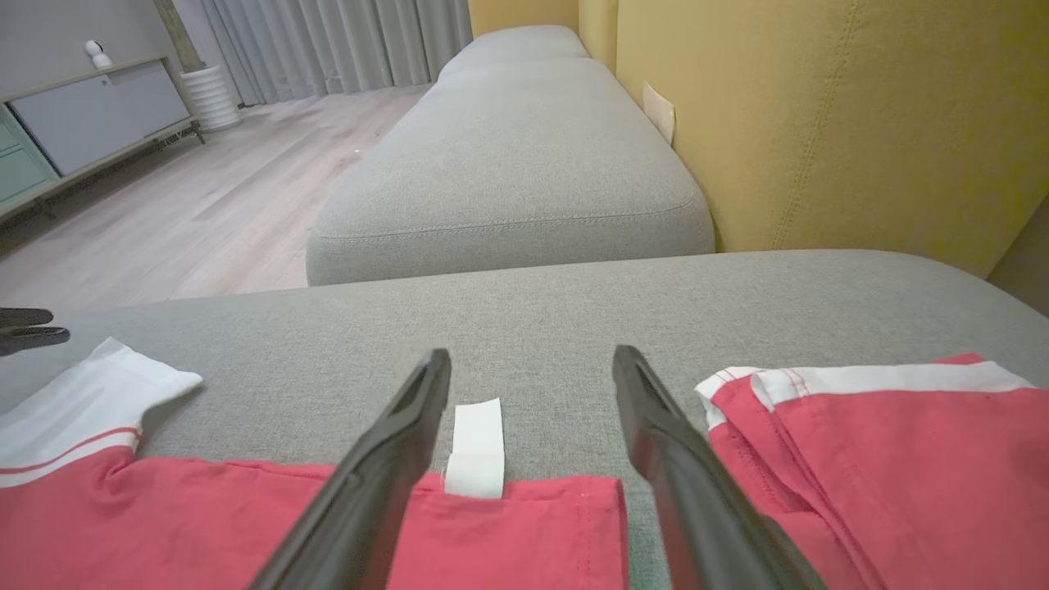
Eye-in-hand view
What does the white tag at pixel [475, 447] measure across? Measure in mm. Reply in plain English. The width across the white tag at pixel [475, 447] works out to 26 millimetres.
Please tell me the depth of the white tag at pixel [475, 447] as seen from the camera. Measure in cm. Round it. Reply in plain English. The distance between the lens and the white tag at pixel [475, 447] is 20 centimetres.
